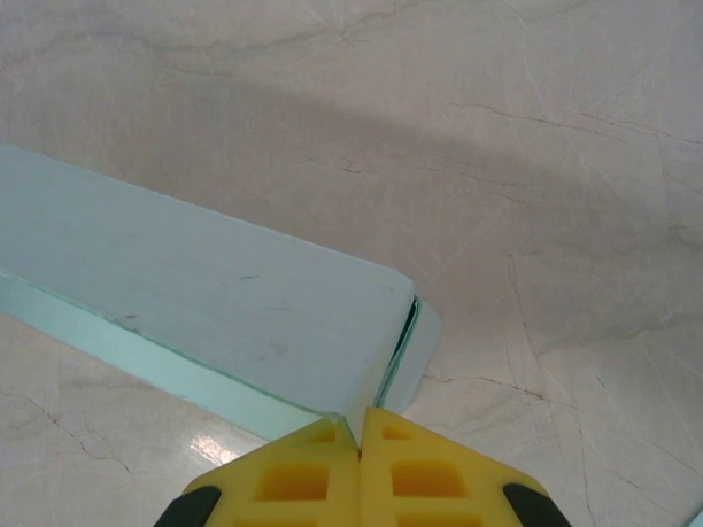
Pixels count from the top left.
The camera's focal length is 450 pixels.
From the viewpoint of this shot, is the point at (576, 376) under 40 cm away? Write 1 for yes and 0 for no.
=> 1
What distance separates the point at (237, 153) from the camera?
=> 22.8 cm
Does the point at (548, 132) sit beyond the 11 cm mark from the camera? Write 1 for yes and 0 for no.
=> 1
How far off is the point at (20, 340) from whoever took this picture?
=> 24.5 cm
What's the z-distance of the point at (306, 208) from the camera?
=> 21.4 cm
